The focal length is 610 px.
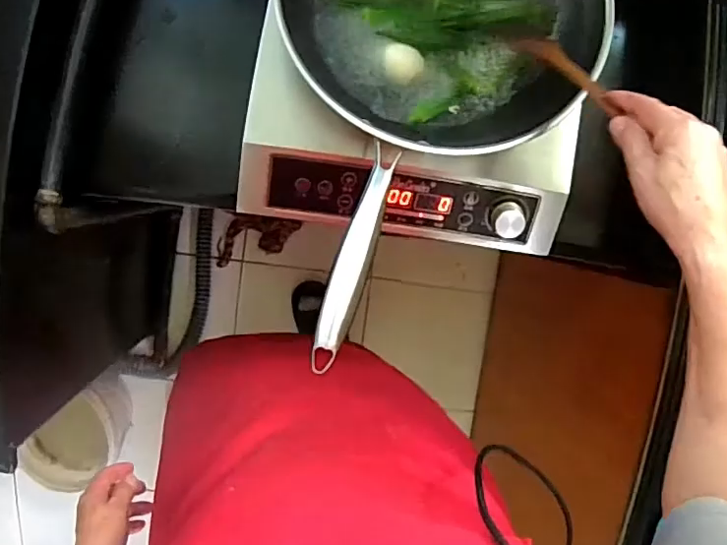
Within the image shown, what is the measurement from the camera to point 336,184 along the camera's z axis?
0.624 meters

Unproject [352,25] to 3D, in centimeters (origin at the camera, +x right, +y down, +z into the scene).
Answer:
(-1.5, -24.9, 57.6)

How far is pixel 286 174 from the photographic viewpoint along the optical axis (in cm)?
62.0

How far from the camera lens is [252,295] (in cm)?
140.5

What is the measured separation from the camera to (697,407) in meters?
0.378

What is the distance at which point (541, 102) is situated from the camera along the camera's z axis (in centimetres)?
60.4

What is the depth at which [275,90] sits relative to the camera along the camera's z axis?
591mm

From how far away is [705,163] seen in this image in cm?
36.6

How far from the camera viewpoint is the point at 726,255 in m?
0.355

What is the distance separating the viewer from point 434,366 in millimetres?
1436

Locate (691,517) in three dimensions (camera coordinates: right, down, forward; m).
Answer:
(0.195, 0.147, 0.303)
